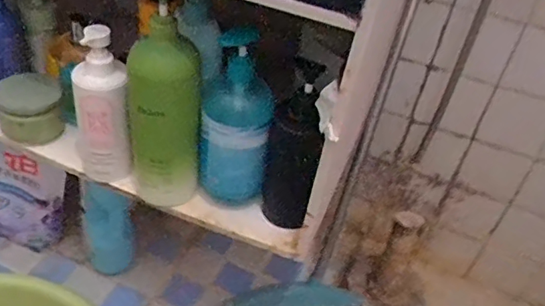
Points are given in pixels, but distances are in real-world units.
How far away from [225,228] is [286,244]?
0.258 feet

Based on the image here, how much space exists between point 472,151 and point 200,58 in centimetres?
63.3

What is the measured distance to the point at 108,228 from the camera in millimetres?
916

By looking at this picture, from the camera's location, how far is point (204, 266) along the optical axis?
971 millimetres

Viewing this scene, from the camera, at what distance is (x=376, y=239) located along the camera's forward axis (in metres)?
1.15

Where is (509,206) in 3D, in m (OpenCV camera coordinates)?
(0.468, 0.106, 1.032)

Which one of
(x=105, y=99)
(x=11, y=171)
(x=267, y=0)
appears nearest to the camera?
(x=267, y=0)

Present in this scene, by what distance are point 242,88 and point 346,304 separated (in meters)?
0.55

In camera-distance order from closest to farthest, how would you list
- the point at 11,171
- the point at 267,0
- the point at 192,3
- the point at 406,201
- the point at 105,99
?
the point at 267,0 < the point at 192,3 < the point at 105,99 < the point at 11,171 < the point at 406,201

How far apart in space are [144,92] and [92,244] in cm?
48.5

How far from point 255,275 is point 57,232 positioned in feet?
1.25

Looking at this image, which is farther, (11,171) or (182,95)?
(11,171)

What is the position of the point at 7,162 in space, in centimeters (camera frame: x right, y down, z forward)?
(-47.8, 1.8, 88.6)

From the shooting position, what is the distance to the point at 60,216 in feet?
3.02

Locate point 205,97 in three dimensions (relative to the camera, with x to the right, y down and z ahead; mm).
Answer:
(-74, -61, 554)

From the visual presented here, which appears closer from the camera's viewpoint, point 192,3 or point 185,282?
point 192,3

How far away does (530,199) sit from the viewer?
1.01 metres

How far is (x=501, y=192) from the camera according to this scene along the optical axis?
1.01 meters

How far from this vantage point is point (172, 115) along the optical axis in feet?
1.78

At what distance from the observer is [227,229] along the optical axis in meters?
0.62

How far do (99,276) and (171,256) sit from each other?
0.14 m

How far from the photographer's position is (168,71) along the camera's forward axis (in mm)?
517
